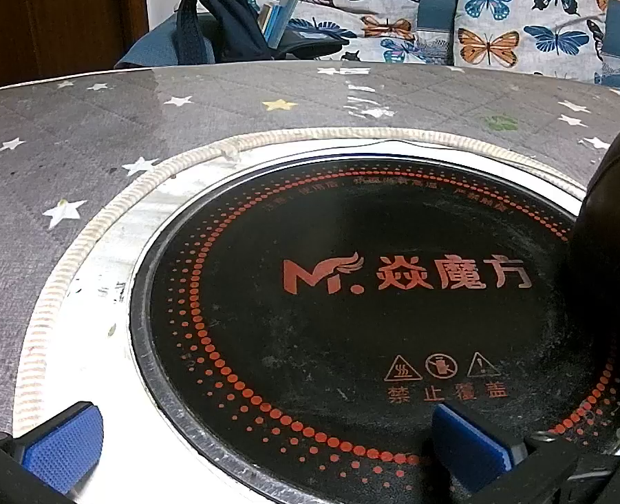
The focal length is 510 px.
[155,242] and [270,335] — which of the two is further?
[155,242]

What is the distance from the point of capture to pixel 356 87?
1.349ft

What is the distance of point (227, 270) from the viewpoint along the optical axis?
0.711 feet

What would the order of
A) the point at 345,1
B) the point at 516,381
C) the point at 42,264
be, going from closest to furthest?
1. the point at 516,381
2. the point at 42,264
3. the point at 345,1

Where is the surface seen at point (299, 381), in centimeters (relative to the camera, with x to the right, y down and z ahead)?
(-0.3, 4.4, 16.8)

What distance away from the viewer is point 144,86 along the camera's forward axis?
0.425m

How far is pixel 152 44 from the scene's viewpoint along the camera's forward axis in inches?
44.46

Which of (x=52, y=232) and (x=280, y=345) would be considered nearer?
(x=280, y=345)

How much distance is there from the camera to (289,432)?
0.497 feet

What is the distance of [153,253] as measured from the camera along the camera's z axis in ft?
0.737

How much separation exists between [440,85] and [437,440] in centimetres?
36.5

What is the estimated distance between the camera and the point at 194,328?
18.7 cm

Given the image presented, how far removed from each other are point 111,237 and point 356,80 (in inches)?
10.91

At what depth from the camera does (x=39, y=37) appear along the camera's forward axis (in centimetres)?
199.0

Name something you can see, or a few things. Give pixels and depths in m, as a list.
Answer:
- black cooktop (354, 295): 0.206 m

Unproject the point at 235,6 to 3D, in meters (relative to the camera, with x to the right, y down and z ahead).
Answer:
(-0.158, -0.558, 1.054)

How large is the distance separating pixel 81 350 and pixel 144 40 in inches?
45.09

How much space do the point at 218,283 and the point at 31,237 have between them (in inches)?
4.21
